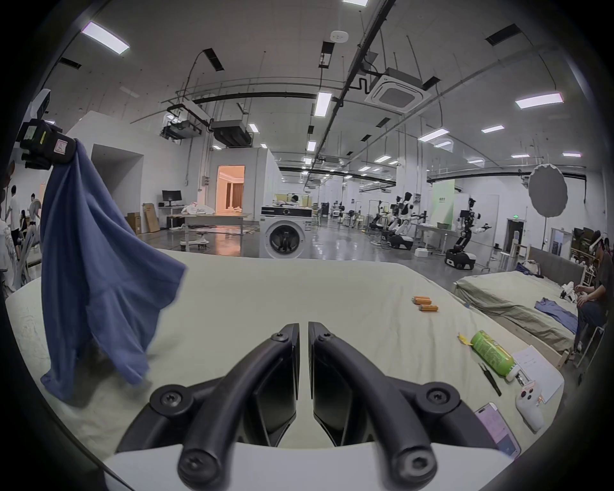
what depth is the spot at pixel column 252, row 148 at Roughly 6.22 m
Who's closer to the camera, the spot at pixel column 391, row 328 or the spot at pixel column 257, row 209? The spot at pixel column 391, row 328
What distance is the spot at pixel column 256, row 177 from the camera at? Roughly 6.47 m
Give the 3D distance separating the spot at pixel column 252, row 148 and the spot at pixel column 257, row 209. Roughly 2.46 m
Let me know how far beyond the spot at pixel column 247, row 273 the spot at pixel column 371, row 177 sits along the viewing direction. Roughly 6.88 m
